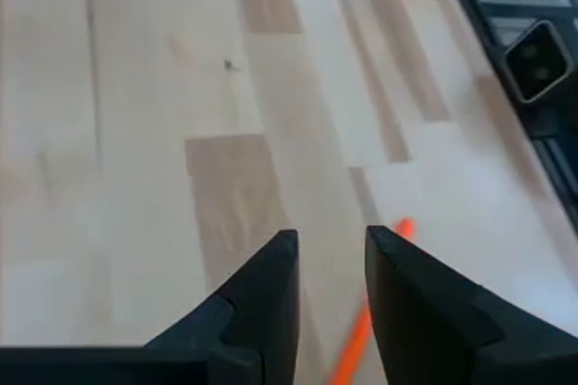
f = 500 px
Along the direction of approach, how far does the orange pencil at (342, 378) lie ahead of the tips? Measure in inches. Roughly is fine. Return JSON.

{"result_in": 3}

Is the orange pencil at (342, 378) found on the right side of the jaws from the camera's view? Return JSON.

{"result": true}

